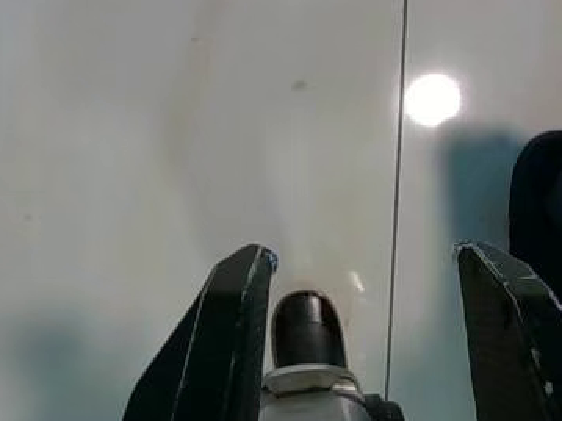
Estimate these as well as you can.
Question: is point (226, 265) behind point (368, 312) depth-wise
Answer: no

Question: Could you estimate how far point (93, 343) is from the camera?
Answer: ~648 mm

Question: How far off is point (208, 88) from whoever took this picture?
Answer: ~623 mm

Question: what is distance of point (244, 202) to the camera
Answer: ~636 mm

